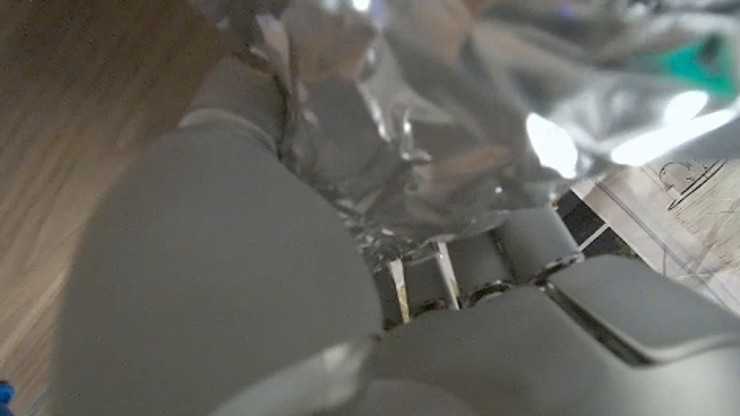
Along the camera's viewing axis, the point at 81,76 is 0.115 metres out.
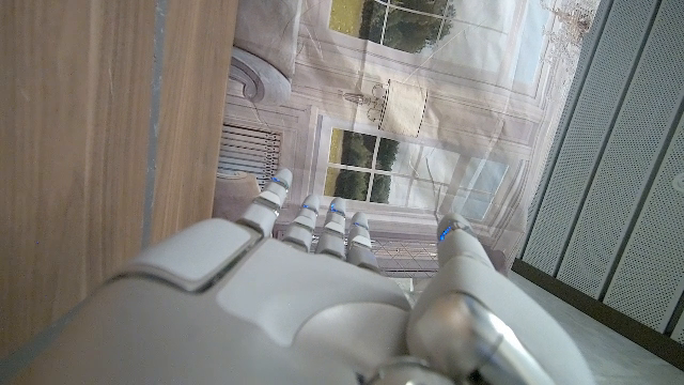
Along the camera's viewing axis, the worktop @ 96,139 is 0.200 metres out.
